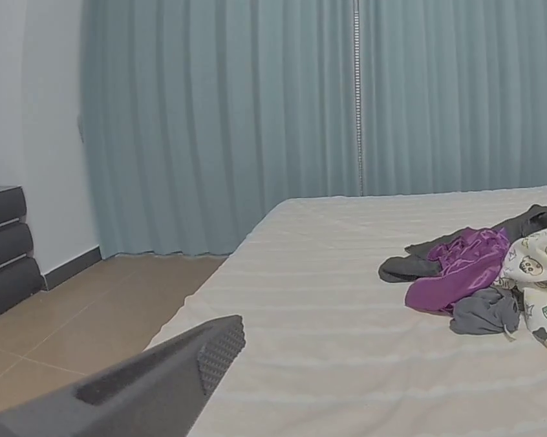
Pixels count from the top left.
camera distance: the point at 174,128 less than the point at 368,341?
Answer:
No.
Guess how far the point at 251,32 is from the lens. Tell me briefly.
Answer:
Close to 5.4 feet.
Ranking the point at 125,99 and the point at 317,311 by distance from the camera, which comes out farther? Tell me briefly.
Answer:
I'd go with the point at 125,99.
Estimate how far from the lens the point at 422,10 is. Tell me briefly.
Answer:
Its depth is about 4.6 feet.
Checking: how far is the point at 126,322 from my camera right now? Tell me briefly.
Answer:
Approximately 4.9 feet.
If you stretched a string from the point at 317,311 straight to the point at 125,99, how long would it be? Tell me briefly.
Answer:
Approximately 6.0 feet.
